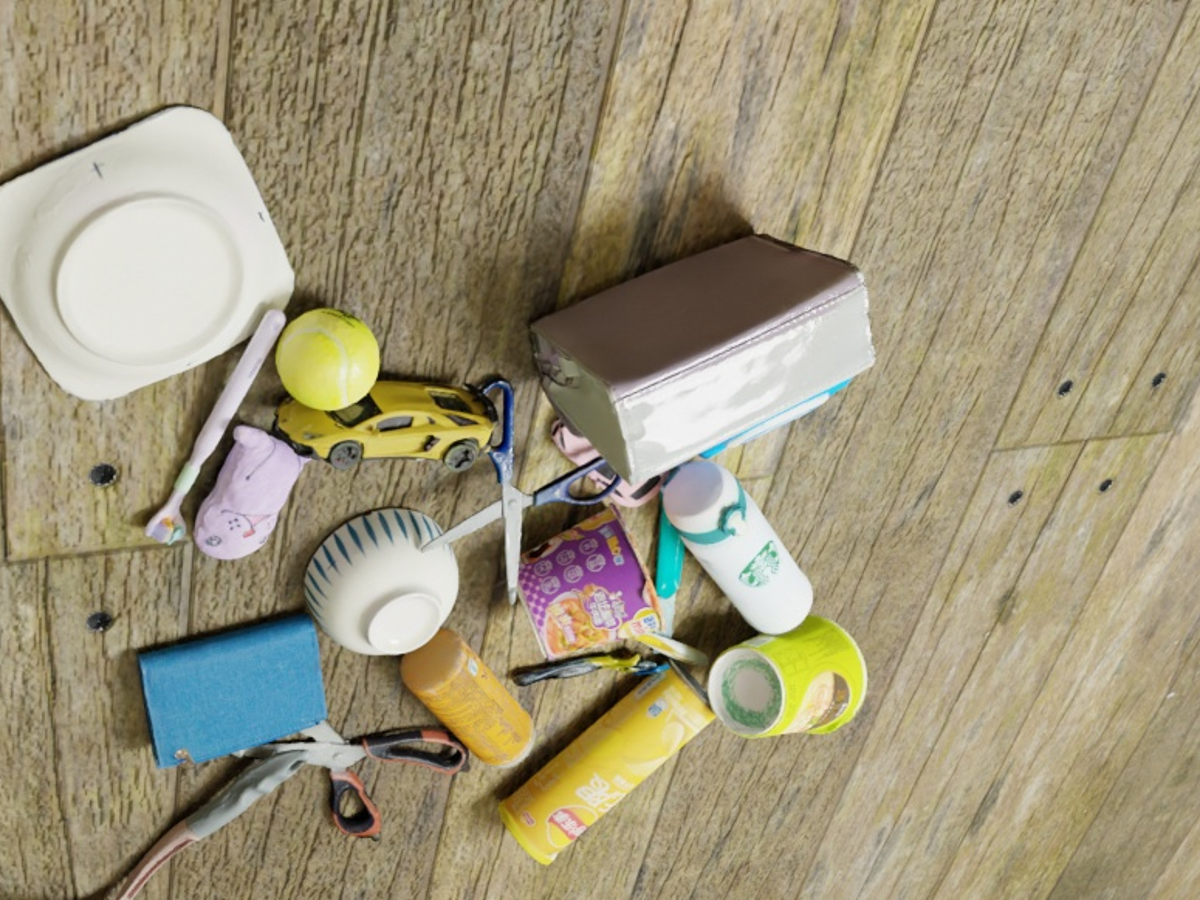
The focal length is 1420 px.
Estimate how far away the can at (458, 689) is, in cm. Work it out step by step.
Edge pixels: (418, 648), (524, 758)
Actual span ≈ 12.6 cm
Span in pixels = √((524 − 418)² + (758 − 648)²) = 153 px
Depth = focal length × actual span ÷ span in pixels = 1420 × 12.6 ÷ 153 = 116.9 cm
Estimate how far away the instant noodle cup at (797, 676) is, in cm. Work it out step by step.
Edge pixels: (707, 676), (866, 676)
Actual span ≈ 14.2 cm
Span in pixels = 866 − 707 = 159 px
Depth = focal length × actual span ÷ span in pixels = 1420 × 14.2 ÷ 159 = 126.8 cm
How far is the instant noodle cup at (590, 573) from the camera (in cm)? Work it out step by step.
Edge pixels: (562, 531), (611, 647)
Actual span ≈ 10.0 cm
Span in pixels = √((611 − 562)² + (647 − 531)²) = 126 px
Depth = focal length × actual span ÷ span in pixels = 1420 × 10.0 ÷ 126 = 112.7 cm
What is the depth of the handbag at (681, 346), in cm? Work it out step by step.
Edge pixels: (560, 416), (856, 267)
Actual span ≈ 23.0 cm
Span in pixels = √((856 − 560)² + (416 − 267)²) = 331 px
Depth = focal length × actual span ÷ span in pixels = 1420 × 23.0 ÷ 331 = 98.7 cm
